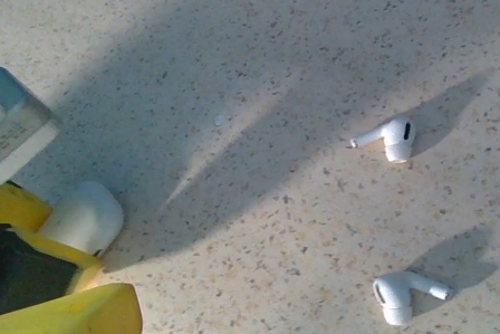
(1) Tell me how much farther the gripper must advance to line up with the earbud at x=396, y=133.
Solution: The earbud at x=396, y=133 is 12.5 cm ahead.
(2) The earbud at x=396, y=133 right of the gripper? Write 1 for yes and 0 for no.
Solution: 1
